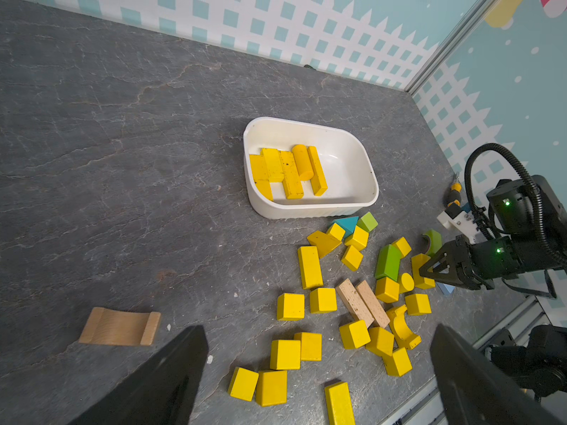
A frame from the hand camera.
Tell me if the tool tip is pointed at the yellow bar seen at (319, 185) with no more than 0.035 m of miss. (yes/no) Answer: No
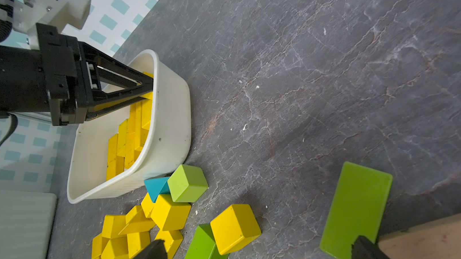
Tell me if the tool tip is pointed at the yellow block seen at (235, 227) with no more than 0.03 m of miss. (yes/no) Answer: No
